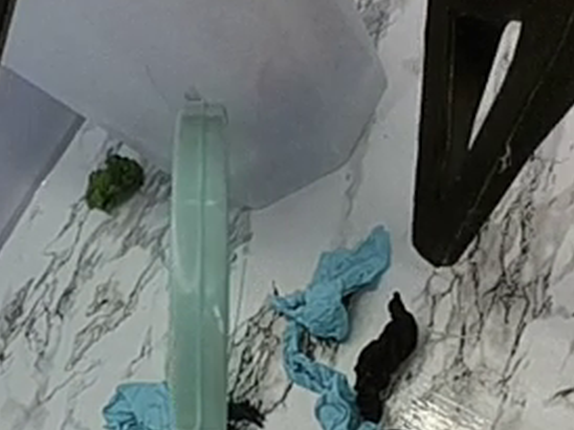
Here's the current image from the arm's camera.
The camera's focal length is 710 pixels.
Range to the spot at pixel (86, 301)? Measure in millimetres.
About 483 mm.
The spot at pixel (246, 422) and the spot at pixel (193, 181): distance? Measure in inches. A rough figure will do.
11 in
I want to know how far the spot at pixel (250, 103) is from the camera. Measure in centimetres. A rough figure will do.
Maybe 36 cm.
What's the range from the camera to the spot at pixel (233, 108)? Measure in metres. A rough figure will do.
Its depth is about 0.36 m.
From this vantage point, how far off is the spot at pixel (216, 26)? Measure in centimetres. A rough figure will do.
I'd estimate 32 cm.
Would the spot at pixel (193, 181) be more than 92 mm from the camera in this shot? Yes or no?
Yes.
